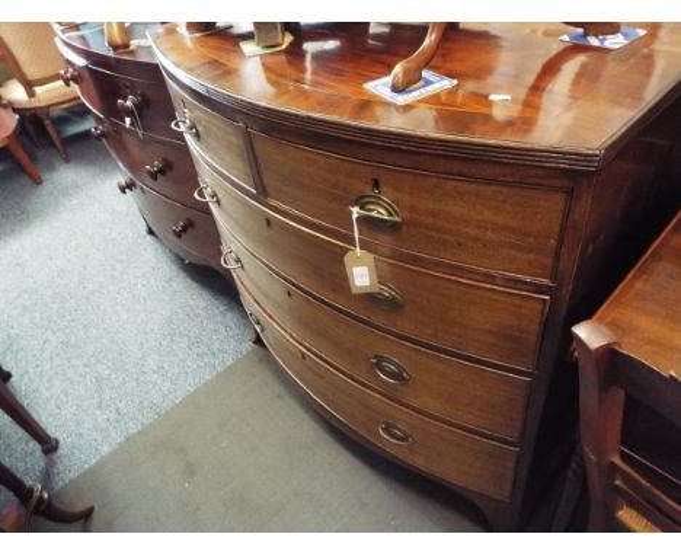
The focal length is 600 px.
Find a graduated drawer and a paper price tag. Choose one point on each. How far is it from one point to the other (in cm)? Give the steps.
Graduated drawer: at (399, 286), depth ≈ 111.5 cm
Paper price tag: at (361, 272), depth ≈ 111.7 cm
Gap in the image plane ≈ 7.4 cm
Depth gap = 111.7 - 111.5 = 0.2 cm
Straight-line distance = √(gap in the image plane² + depth gap²) = √(7.4² + 0.2²) = 7.4 cm
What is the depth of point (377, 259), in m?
1.107
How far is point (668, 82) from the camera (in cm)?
97.4
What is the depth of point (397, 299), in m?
1.133
